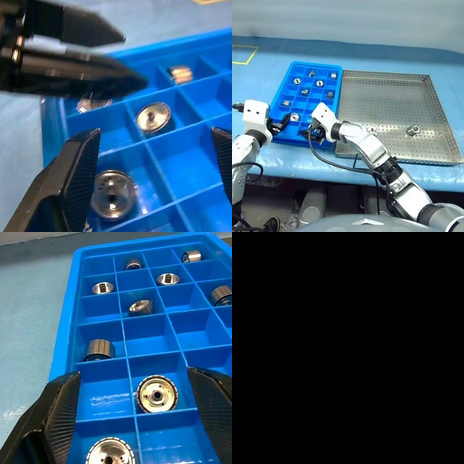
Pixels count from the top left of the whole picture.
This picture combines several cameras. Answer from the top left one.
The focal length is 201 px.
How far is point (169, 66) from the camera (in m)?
0.243
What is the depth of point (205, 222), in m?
0.146
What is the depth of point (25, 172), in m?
0.188
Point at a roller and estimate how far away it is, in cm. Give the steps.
Position in the image: (109, 193)
Opposite edges: (110, 220), (119, 171)
Apparent size = sqrt((119 - 110)^2 + (220 - 171)^2) = 50 px
True size ≈ 3.4 cm
Depth = focal length * true size / apparent size = 201 * 3.4 / 50 = 13.7 cm
